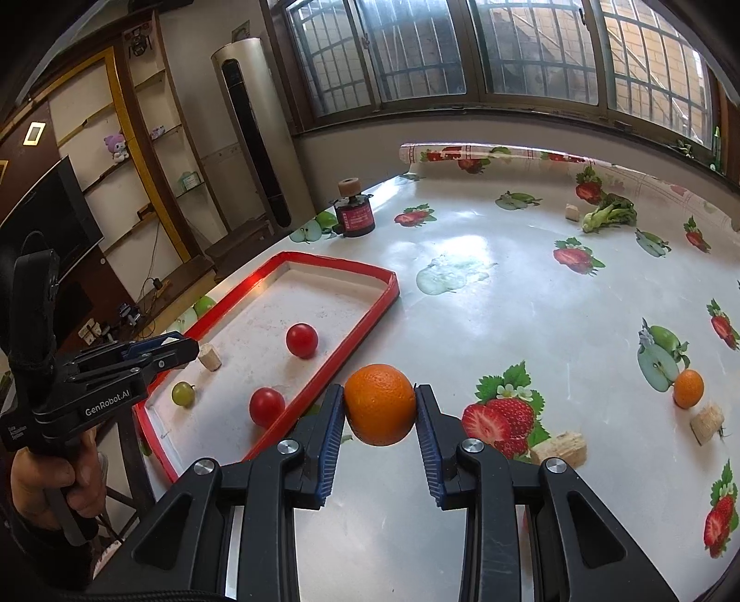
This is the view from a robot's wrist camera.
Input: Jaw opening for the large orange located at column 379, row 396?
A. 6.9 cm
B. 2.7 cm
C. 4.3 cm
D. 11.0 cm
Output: B
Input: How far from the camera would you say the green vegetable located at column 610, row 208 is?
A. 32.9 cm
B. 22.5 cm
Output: A
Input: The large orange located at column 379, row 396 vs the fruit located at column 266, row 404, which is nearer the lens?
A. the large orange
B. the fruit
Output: A
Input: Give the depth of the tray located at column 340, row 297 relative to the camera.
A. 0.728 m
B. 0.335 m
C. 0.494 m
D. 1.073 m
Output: B
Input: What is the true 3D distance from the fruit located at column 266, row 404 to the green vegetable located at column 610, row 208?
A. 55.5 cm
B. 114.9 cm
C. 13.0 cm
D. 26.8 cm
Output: A
